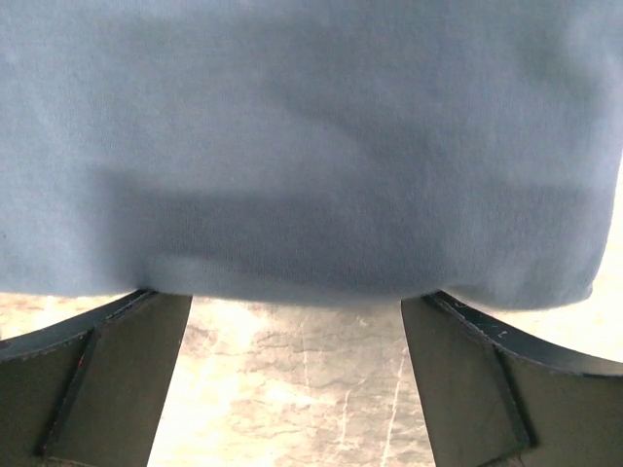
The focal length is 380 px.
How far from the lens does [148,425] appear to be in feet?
0.37

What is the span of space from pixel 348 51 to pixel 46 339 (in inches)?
4.32

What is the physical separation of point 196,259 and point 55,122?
0.213 ft

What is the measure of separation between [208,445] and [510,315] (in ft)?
0.53

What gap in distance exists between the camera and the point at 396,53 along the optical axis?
0.12 meters

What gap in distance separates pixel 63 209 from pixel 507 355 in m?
0.14

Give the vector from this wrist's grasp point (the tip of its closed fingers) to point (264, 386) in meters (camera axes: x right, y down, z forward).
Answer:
(-0.016, 0.053, 0.029)

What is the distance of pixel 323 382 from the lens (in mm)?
175

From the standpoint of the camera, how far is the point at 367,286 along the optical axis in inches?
5.53

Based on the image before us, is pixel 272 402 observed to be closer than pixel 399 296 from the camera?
No

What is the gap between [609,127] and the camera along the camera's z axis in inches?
4.72

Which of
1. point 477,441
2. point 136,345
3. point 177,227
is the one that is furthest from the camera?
point 177,227

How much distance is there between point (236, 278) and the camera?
5.53 inches

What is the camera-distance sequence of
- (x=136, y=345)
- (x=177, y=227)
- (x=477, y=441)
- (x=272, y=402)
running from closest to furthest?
(x=477, y=441), (x=136, y=345), (x=177, y=227), (x=272, y=402)

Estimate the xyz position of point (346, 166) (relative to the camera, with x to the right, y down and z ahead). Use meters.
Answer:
(0.012, -0.023, 0.127)

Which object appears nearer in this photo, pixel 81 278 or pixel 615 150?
pixel 615 150

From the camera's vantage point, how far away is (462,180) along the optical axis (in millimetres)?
127

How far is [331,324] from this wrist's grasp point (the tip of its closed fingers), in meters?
0.03

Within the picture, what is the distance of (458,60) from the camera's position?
0.377 ft

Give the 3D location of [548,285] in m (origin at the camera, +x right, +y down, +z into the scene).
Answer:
(0.089, 0.019, 0.141)

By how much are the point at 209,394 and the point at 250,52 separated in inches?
5.96

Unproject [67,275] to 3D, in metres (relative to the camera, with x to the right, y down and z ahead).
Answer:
(-0.093, 0.015, 0.145)

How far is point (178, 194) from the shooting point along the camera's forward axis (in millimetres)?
132

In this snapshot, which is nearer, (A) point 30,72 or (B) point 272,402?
(A) point 30,72

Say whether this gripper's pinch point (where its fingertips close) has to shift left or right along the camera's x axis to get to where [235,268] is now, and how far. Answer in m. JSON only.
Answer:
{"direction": "left", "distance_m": 0.021}

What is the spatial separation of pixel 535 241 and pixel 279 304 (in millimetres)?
99

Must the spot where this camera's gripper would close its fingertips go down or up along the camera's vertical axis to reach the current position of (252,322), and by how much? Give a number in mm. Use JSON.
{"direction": "down", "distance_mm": 20}
